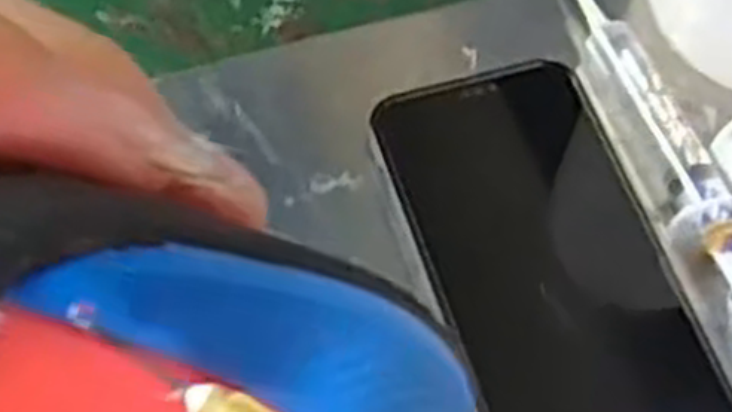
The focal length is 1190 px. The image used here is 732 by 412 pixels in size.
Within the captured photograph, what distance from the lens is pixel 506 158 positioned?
1.261 ft

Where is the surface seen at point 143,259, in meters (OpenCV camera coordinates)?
(-0.017, 0.004, 0.090)

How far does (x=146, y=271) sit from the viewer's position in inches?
3.54

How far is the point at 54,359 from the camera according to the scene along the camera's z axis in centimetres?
8.4

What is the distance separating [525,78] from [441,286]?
0.08 metres

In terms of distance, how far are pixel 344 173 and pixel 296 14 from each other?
93mm

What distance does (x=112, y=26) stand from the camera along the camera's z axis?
44.9cm

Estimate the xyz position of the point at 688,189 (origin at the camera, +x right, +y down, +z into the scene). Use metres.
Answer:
(0.101, -0.005, 0.377)

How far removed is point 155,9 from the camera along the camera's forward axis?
1.486 feet

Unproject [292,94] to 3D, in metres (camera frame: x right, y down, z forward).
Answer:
(-0.025, -0.038, 0.407)

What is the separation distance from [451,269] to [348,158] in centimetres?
5.6

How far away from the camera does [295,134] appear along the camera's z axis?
39.8 cm

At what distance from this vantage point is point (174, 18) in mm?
451

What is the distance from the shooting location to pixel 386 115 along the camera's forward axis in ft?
1.27

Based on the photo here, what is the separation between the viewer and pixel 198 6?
45.5cm

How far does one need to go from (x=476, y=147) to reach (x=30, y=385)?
308mm
